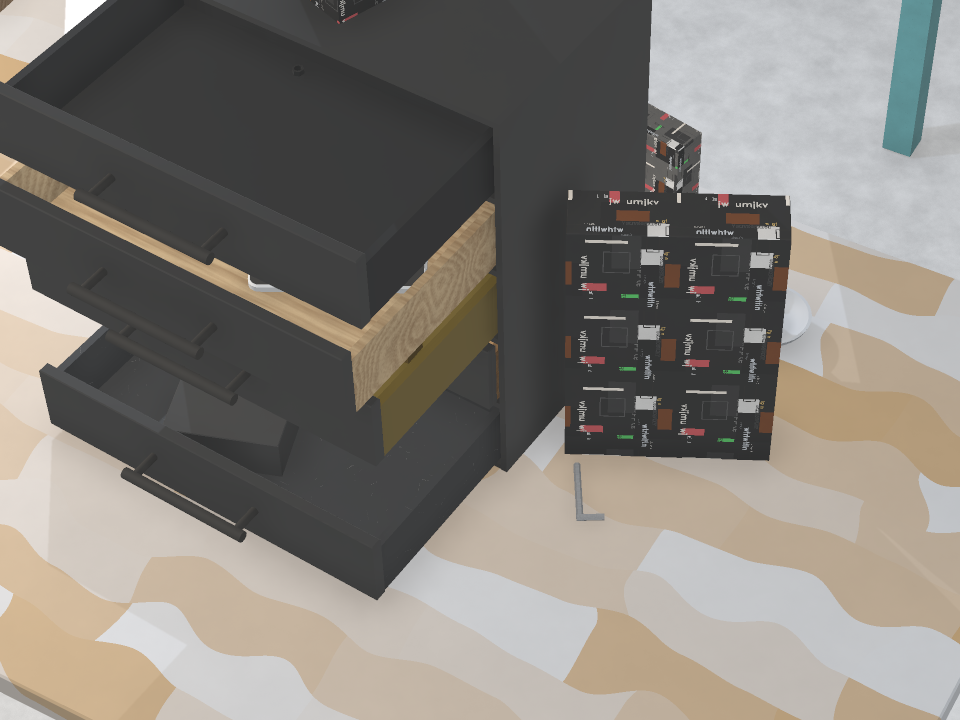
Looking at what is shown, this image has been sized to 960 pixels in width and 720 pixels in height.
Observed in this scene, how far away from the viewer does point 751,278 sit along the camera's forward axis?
2.030m

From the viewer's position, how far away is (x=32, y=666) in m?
2.063

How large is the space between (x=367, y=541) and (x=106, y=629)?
0.248 m

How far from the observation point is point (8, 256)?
2.410m

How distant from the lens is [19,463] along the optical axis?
87.46 inches

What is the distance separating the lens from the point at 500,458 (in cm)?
220.4

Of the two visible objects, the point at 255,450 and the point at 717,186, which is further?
the point at 717,186

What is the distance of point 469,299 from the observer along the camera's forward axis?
6.910ft

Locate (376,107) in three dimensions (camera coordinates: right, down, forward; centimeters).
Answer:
(-8.8, -21.5, 203.0)

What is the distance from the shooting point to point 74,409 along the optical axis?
219.8cm

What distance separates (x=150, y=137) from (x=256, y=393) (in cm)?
23.3

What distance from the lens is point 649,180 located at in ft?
7.578

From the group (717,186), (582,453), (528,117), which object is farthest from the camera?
(717,186)

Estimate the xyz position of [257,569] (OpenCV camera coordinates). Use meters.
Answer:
(-0.199, 0.187, 2.130)

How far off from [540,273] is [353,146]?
0.677 ft

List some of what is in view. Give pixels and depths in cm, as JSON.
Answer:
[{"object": "hex key", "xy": [579, 498], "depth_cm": 217.0}]

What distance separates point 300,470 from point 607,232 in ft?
1.289
